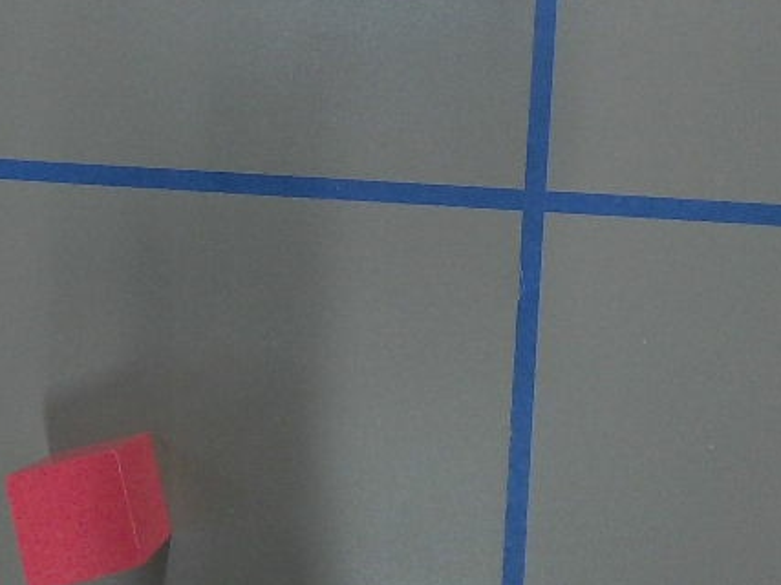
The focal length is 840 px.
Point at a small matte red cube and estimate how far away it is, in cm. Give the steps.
Pixel: (88, 507)
Opposite edges: (16, 529), (163, 497)
Span in pixels = sqrt((163 - 16)^2 + (529 - 497)^2) = 150 px
Real span: about 6.6 cm
Distance from the camera = focal length * real span / span in pixels = 840 * 6.6 / 150 = 37.0 cm
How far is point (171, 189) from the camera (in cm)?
41.1
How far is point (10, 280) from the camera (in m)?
0.41
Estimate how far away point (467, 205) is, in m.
0.40
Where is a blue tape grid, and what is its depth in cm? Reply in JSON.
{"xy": [534, 200], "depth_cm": 40.1}
